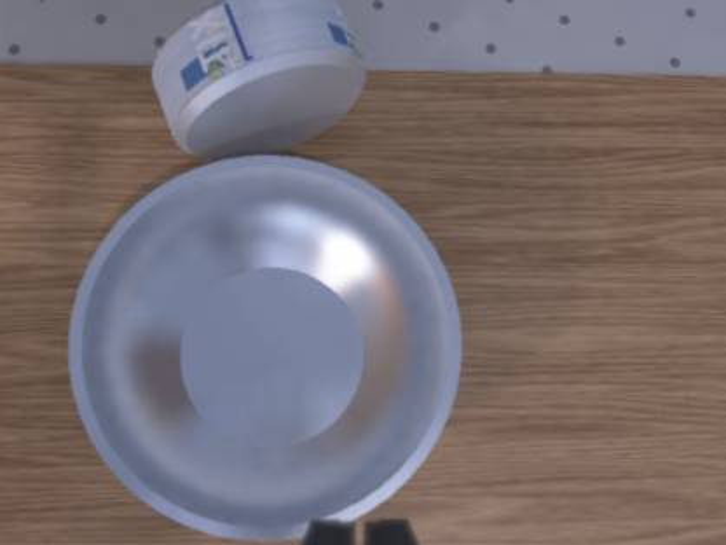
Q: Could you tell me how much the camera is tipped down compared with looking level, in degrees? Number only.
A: 75
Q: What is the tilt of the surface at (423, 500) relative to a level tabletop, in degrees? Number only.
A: 0
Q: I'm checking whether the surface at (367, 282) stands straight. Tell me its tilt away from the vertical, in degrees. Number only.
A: 53
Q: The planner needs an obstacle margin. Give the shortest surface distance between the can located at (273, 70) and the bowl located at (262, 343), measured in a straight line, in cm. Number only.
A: 1.2
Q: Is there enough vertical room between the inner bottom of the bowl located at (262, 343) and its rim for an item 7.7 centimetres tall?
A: no
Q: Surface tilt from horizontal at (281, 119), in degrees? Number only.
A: 90
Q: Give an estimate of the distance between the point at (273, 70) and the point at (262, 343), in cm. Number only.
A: 12.0
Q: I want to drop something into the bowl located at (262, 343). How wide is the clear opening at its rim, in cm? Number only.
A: 14.4
